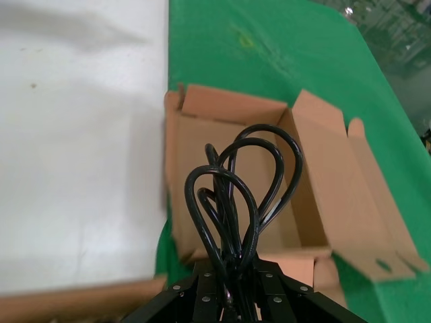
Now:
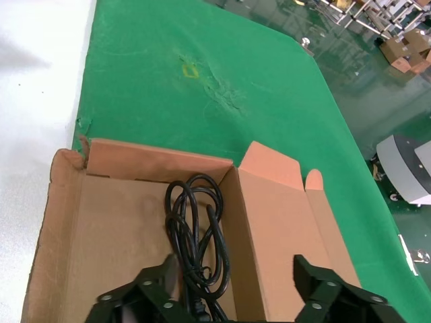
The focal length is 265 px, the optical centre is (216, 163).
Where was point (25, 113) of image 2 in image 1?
[135, 73]
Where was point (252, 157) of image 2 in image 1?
[302, 102]
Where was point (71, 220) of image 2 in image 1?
[176, 140]
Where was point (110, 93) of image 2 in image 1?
[189, 59]
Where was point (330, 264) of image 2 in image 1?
[370, 192]
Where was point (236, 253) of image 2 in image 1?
[292, 171]
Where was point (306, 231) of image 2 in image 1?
[349, 165]
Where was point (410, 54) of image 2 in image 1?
out of view
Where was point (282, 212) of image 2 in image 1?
[328, 147]
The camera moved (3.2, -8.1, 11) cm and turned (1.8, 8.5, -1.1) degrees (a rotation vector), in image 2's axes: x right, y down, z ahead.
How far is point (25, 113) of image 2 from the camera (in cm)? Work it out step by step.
Same point in image 1: (135, 73)
Lens distortion: small
With the camera's turn undone = (135, 73) rotated by (-1.8, -8.5, 1.1) degrees = (93, 75)
Shift in x = 93 − 25 = 68 px
Pixels from centre = 93 − 216 = -123 px
Depth = (focal length × move right − pixels from centre × move ahead) ÷ shift = (265 × 3.2 − (-123) × 11) ÷ 68 = (848 − (-1353)) ÷ 68 = 2201 ÷ 68 = 32.4 cm
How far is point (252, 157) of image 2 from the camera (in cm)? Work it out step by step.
Same point in image 1: (302, 102)
Lens distortion: small
With the camera's turn undone = (302, 102) rotated by (-1.8, -8.5, 1.1) degrees = (261, 114)
Shift in y = 114 − 157 = -43 px
Pixels from centre = 114 − 163 = -49 px
Depth = (focal length × move down − pixels from centre × move ahead) ÷ shift = (265 × (-8.1) − (-49) × 11) ÷ (-43) = (-2146.5 − (-539)) ÷ (-43) = -1607.5 ÷ (-43) = 37.4 cm
